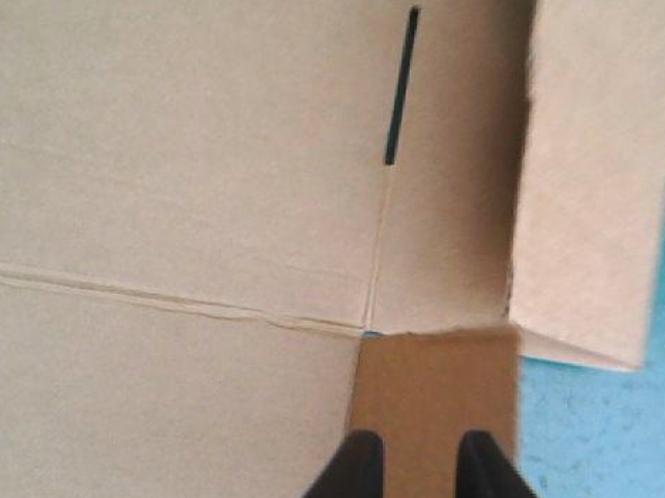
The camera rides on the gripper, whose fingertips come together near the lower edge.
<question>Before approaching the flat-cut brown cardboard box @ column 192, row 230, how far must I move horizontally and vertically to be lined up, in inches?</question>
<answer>3.2 inches left, 0.2 inches up</answer>
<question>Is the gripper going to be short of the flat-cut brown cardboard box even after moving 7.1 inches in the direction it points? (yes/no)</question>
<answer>no</answer>
